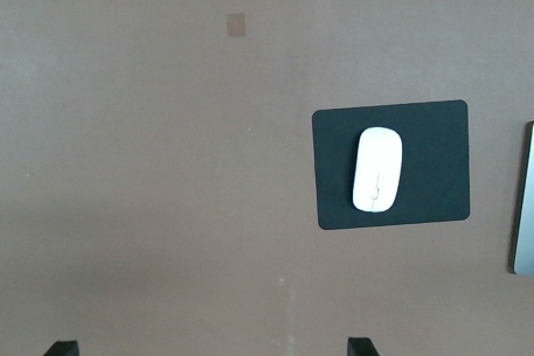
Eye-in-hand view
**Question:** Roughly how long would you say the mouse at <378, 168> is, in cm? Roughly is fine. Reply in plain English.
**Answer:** around 11 cm

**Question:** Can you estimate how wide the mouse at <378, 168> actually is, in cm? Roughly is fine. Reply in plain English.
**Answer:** It measures about 6 cm.

